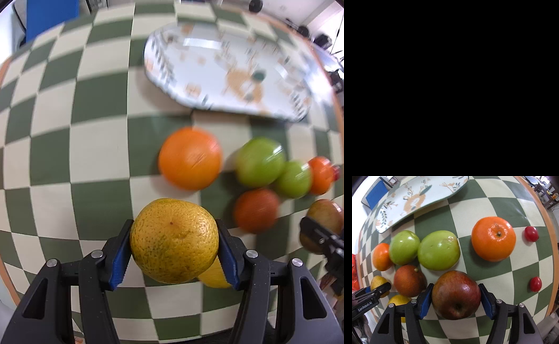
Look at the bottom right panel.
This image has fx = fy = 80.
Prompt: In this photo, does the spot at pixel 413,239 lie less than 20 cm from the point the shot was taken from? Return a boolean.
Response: True

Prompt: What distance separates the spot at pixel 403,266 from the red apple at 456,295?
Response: approx 9.1 cm

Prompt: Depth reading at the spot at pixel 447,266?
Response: Roughly 10.3 cm.

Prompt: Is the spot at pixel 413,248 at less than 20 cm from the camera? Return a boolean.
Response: True

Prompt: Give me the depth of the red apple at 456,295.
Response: The camera is 7.5 cm from the red apple at 456,295.

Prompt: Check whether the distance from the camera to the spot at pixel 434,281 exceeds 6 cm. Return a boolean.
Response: True

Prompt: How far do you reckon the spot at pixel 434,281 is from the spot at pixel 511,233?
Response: ~13.9 cm

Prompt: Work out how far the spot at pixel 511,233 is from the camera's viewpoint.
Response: Approximately 7.9 cm.

